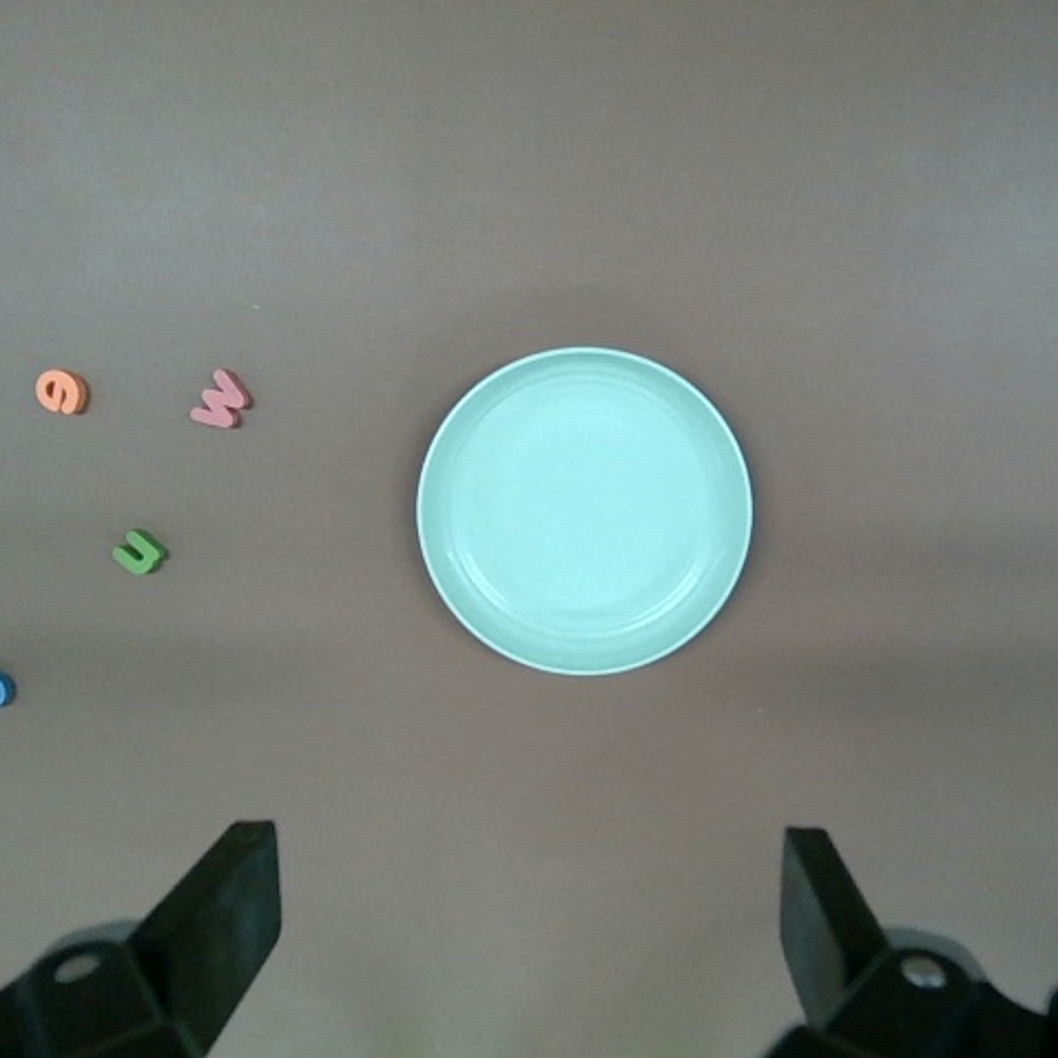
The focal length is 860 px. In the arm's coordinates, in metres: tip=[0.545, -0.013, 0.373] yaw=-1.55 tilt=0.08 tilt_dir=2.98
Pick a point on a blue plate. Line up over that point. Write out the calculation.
Blue plate: pixel (585, 485)
Spot straight below the gripper: (578, 516)
Gap right in the picture ≈ 0.004 m
Gap up in the picture ≈ 0.019 m
Picture right, in the arm's axes = (cos(yaw), sin(yaw)) = (cos(-1.55), sin(-1.55)) = (0.021, -1.000)
Picture up, in the arm's axes = (-sin(yaw), cos(yaw)) = (1.000, 0.021)
Move = gap right × picture right + gap up × picture up = 0.004 × (0.021, -1.000) + 0.019 × (1.000, 0.021) = (0.019, -0.004) m
New position = tip + move = (0.545, -0.013) + (0.019, -0.004) = (0.564, -0.017) m
Length of the move = √(0.019² + (-0.004)²) = 0.019 m
Lined up already (within 0.02 m)? 0.019 < 0.02, so yes
